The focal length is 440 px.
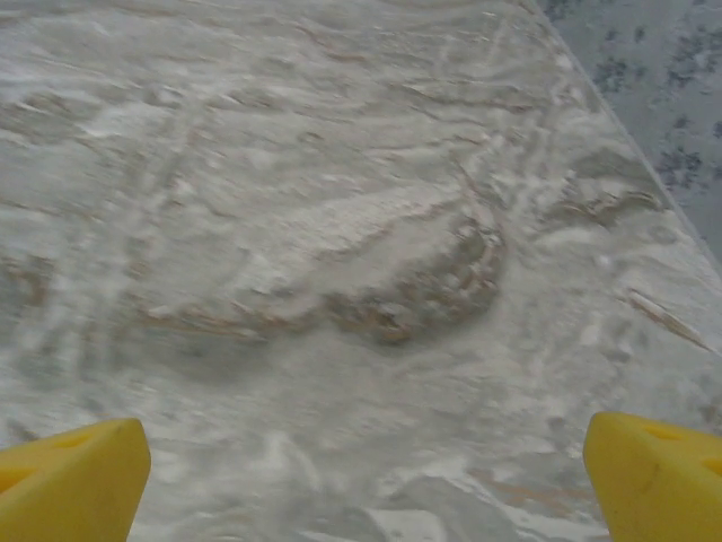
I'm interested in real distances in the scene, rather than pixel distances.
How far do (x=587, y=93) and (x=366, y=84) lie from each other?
0.583ft

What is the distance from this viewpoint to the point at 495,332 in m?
0.237

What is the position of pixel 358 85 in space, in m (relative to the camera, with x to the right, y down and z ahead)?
(-0.004, -0.138, 0.327)

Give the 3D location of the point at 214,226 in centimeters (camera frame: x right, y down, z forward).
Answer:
(-8.6, -2.6, 25.5)

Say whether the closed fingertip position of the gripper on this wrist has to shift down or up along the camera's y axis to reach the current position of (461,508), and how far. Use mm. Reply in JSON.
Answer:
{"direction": "down", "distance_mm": 69}

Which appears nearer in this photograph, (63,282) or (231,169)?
(63,282)

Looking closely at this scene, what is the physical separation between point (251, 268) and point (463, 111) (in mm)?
196

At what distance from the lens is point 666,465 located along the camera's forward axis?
0.071m

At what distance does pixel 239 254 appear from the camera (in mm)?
247

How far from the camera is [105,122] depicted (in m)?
0.286

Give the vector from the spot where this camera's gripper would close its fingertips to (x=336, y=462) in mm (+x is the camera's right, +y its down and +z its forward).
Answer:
(-13, 51, 104)

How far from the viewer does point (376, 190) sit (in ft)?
0.917

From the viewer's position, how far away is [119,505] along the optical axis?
85mm

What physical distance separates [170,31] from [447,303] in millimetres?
296

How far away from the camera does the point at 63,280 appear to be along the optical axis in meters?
0.229

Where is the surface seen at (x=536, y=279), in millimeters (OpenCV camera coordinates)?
(101, 5, 256)

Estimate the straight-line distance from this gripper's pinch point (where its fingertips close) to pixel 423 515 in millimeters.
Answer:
122

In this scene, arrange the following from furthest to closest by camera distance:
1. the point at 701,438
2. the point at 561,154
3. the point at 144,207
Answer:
the point at 561,154 → the point at 144,207 → the point at 701,438

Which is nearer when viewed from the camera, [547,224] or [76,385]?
[76,385]

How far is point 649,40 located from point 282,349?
0.398m

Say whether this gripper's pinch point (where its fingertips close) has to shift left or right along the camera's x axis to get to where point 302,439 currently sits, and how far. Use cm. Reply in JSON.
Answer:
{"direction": "left", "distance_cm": 2.9}

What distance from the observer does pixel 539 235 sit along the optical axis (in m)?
0.273

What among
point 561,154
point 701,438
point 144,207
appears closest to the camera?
point 701,438

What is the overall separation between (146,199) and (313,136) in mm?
113

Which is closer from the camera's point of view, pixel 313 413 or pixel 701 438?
pixel 701 438

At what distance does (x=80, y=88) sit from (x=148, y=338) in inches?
7.72

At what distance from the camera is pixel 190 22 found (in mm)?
344
